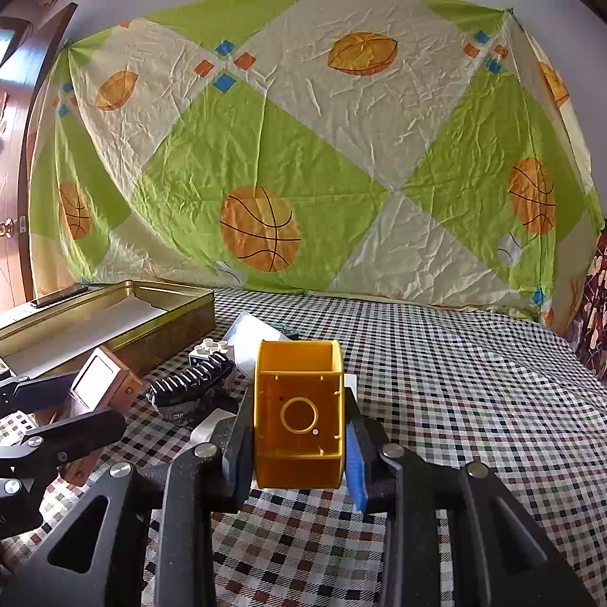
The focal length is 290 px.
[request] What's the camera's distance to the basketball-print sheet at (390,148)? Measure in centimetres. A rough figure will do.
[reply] About 42 cm
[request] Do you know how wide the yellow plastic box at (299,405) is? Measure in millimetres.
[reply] About 31 mm
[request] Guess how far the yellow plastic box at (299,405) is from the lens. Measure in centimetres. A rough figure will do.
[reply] About 10 cm
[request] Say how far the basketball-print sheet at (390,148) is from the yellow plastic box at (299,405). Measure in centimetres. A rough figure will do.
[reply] About 49 cm
